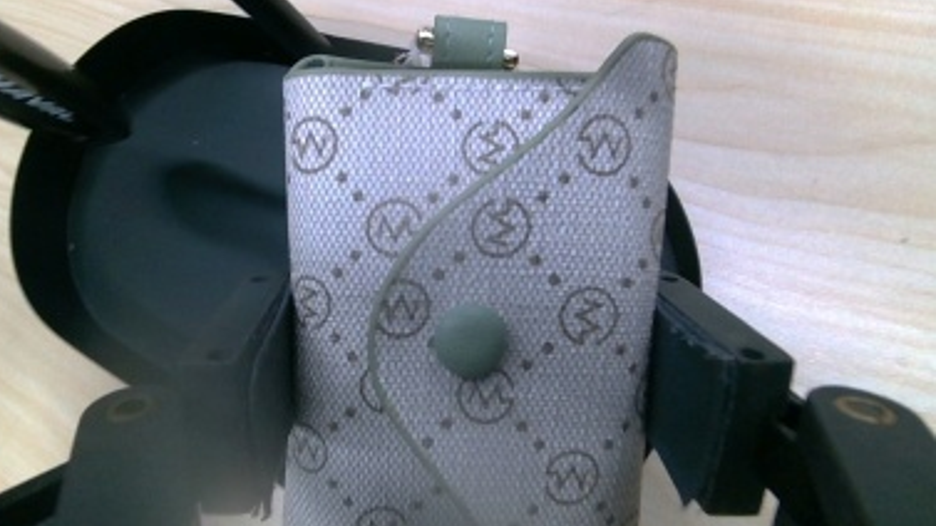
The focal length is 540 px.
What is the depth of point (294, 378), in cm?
8.4
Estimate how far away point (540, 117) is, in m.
0.072
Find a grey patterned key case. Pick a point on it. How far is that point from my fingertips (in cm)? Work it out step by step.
Where the fingertips would meet: at (451, 299), depth: about 11.2 cm
Grey patterned key case: at (477, 177), depth: about 7.4 cm
Forward = object depth - fingertip depth = 7.4 - 11.2 = -3.8 cm
Right of the fingertips: about 0.1 cm
Down from the fingertips: about -1.9 cm
Distance = sqrt(forward^2 + right^2 + down^2) = sqrt((-3.8)^2 + 0.1^2 + (-1.9)^2) = 4.2 cm
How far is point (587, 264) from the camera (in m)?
0.074
